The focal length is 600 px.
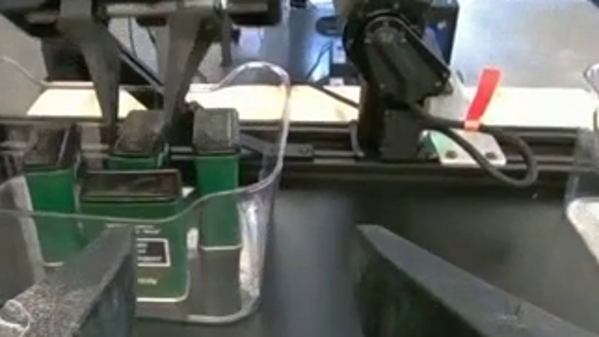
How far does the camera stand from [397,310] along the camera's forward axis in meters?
0.092

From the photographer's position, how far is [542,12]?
335.1cm

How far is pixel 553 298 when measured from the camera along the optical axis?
16.12 inches

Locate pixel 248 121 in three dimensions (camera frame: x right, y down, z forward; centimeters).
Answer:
(-4.9, -4.3, 55.7)

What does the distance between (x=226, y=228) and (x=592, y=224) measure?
0.918 feet

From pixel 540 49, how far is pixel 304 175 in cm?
270.3

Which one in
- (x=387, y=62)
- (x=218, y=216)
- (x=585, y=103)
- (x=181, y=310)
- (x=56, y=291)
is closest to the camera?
(x=56, y=291)

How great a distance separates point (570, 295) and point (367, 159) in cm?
17.4

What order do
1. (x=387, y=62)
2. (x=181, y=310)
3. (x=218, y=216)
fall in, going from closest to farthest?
(x=218, y=216)
(x=181, y=310)
(x=387, y=62)

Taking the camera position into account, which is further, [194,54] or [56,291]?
[194,54]

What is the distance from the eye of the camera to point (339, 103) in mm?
608

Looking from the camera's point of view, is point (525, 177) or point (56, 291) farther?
point (525, 177)

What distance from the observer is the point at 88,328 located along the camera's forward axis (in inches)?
2.73

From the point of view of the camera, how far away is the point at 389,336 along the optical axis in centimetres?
9.4

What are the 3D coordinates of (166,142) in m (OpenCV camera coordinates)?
(-0.089, -0.017, 0.395)

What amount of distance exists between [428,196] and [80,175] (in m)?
0.273

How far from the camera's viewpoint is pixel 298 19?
274.6 centimetres

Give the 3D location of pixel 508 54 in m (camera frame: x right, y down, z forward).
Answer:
(0.912, -0.509, 2.864)

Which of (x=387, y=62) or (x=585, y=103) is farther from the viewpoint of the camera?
(x=585, y=103)

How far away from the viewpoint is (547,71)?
2.731 m

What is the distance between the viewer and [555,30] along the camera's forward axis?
314.0 cm

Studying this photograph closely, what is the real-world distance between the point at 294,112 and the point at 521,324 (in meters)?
0.519

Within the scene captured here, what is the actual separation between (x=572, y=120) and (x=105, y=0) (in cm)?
41.0
